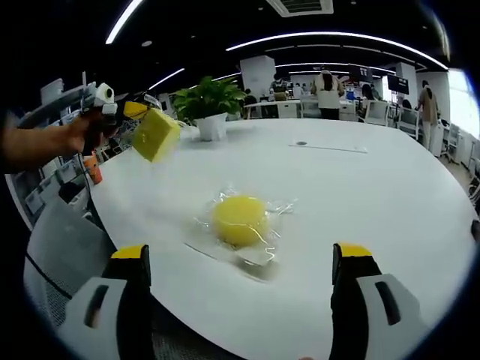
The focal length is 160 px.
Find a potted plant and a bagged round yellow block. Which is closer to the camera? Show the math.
Potted plant: pixel (204, 105), depth: about 67.8 cm
Bagged round yellow block: pixel (241, 220), depth: about 20.7 cm
Depths: 20.7 < 67.8
Closer: bagged round yellow block
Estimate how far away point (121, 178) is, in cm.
57.6
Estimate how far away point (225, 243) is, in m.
0.22
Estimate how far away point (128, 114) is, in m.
0.23
